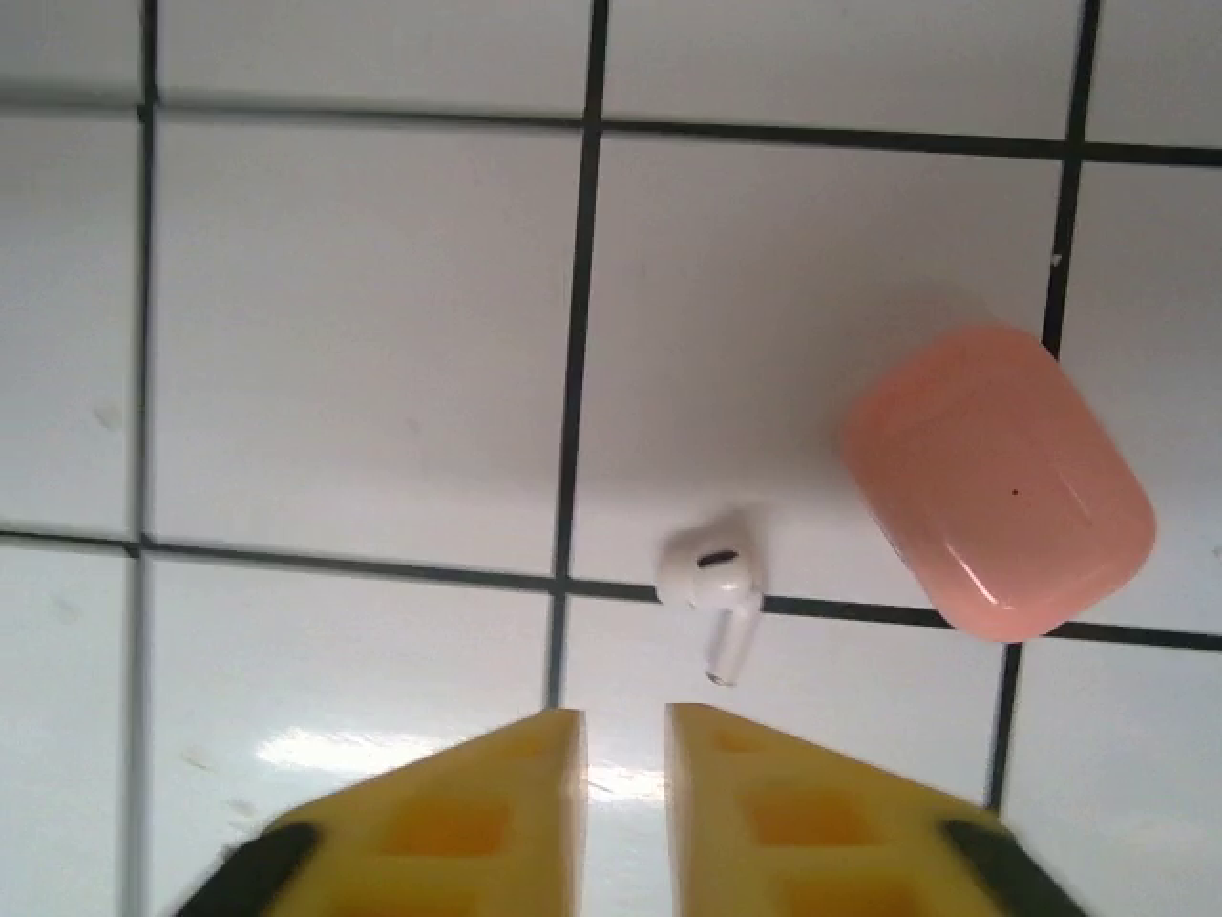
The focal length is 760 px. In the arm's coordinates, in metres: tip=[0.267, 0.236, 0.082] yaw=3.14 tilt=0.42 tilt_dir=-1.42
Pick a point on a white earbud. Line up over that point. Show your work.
White earbud: pixel (713, 579)
Spot straight below the gripper: (646, 605)
Gap right in the picture ~ 0.014 m
Gap up in the picture ~ 0.007 m
Picture right, in the arm's axes = (cos(yaw), sin(yaw)) = (cos(3.14), sin(3.14)) = (-1.000, 0.002)
Picture up, in the arm's axes = (-sin(yaw), cos(yaw)) = (-0.002, -1.000)
Move = gap right * picture right + gap up * picture up = 0.014 * (-1.000, 0.002) + 0.007 * (-0.002, -1.000) = (-0.014, -0.007) m
New position = tip + move = (0.267, 0.236) + (-0.014, -0.007) = (0.253, 0.229) m
Length of the move = sqrt((-0.014)**2 + (-0.007)**2) = 0.016 m
Lined up before the move (within 0.02 m)? 0.016 < 0.02, so yes
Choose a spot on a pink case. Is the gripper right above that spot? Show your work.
Pink case: pixel (997, 478)
Spot straight below the gripper: (646, 605)
Gap right in the picture ~ 0.067 m
Gap up in the picture ~ 0.028 m
Picture right, in the arm's axes = (cos(yaw), sin(yaw)) = (cos(3.14), sin(3.14)) = (-1.000, 0.002)
Picture up, in the arm's axes = (-sin(yaw), cos(yaw)) = (-0.002, -1.000)
Move = gap right * picture right + gap up * picture up = 0.067 * (-1.000, 0.002) + 0.028 * (-0.002, -1.000) = (-0.067, -0.028) m
New position = tip + move = (0.267, 0.236) + (-0.067, -0.028) = (0.200, 0.208) m
Length of the move = sqrt((-0.067)**2 + (-0.028)**2) = 0.073 m
Lined up (within 0.02 m)? 0.073 >= 0.02, so no
